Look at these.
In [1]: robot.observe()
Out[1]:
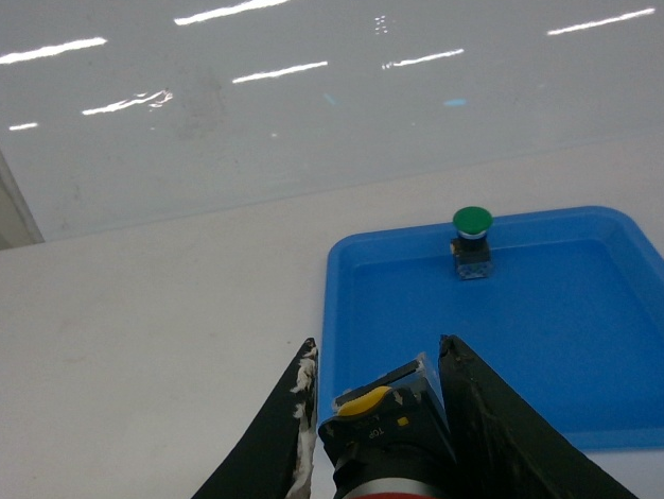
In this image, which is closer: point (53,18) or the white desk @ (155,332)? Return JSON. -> {"estimate": "white desk @ (155,332)"}
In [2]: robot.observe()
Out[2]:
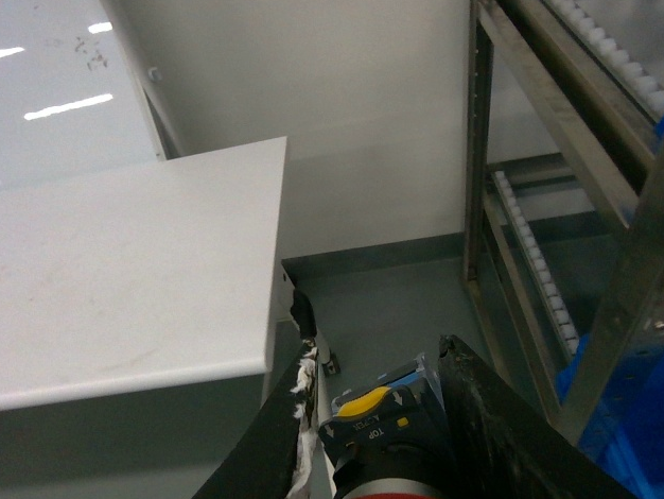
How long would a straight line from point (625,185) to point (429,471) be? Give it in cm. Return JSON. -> {"estimate_cm": 49.3}
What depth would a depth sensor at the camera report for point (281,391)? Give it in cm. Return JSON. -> {"estimate_cm": 7.9}
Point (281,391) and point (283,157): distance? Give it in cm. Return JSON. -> {"estimate_cm": 70.0}
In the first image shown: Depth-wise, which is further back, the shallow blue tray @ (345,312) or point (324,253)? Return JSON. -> {"estimate": "point (324,253)"}
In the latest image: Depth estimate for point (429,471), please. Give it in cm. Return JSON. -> {"estimate_cm": 8.5}
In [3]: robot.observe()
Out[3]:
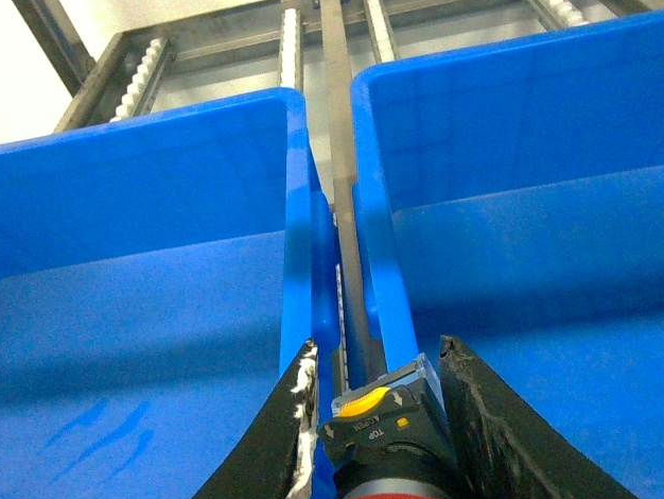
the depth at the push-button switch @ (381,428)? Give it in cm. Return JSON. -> {"estimate_cm": 8.5}
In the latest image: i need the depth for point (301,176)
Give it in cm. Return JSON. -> {"estimate_cm": 28.1}
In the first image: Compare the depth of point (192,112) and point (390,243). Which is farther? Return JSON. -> {"estimate": "point (192,112)"}
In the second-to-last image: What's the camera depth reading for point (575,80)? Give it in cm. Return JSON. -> {"estimate_cm": 56.3}
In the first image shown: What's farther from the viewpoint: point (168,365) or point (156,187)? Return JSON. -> {"estimate": "point (156,187)"}
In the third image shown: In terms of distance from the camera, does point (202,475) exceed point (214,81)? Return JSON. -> {"estimate": false}
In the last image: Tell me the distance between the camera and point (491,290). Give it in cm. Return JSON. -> {"estimate_cm": 37.7}
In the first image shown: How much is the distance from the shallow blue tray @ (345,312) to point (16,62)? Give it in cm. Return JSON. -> {"estimate_cm": 59.2}
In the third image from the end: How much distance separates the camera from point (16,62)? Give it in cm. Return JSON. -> {"estimate_cm": 61.8}
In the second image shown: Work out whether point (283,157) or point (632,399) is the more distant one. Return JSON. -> {"estimate": "point (283,157)"}
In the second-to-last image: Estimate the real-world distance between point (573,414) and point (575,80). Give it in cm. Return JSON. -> {"estimate_cm": 47.9}
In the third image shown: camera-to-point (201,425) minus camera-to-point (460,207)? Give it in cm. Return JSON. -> {"estimate_cm": -7.6}
